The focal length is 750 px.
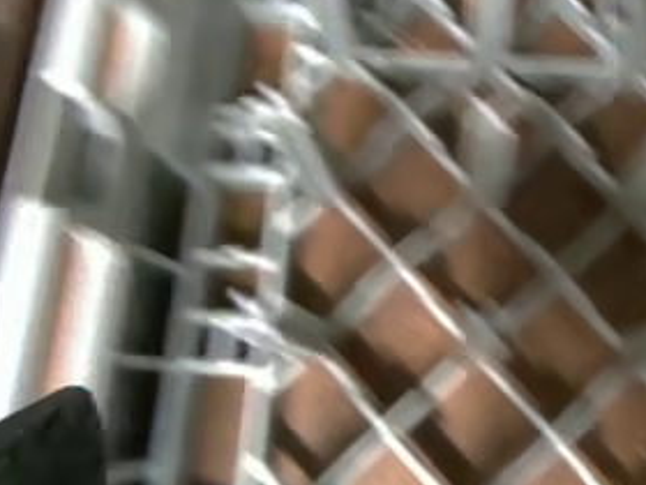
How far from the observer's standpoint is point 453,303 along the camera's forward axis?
0.266 meters

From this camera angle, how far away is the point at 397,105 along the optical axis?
269 mm

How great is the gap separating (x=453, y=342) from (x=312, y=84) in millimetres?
108

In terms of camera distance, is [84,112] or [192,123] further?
[192,123]

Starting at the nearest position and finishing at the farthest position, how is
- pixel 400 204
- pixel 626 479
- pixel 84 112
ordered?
pixel 84 112
pixel 626 479
pixel 400 204

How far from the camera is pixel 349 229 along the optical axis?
27.7 centimetres

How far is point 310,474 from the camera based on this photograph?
0.867 ft

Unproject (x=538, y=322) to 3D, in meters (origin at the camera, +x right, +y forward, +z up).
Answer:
(0.076, 0.260, -0.028)

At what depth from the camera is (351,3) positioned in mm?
284

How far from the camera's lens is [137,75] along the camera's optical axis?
0.759ft

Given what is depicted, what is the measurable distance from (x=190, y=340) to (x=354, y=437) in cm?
6.4

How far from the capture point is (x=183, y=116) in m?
0.251

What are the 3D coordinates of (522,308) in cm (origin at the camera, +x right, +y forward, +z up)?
(7.1, 26.0, -2.3)

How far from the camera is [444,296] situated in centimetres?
26.7

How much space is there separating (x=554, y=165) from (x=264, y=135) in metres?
0.107

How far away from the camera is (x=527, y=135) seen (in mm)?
265

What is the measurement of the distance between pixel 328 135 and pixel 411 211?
43 mm

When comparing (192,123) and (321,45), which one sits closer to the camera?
(192,123)

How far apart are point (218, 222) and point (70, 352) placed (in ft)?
0.253

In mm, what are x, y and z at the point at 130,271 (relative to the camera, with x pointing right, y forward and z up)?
(-54, 233, -8)

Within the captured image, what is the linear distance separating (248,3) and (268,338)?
12.6 cm

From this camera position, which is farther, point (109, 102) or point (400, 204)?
point (400, 204)

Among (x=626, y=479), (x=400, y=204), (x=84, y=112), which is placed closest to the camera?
(x=84, y=112)
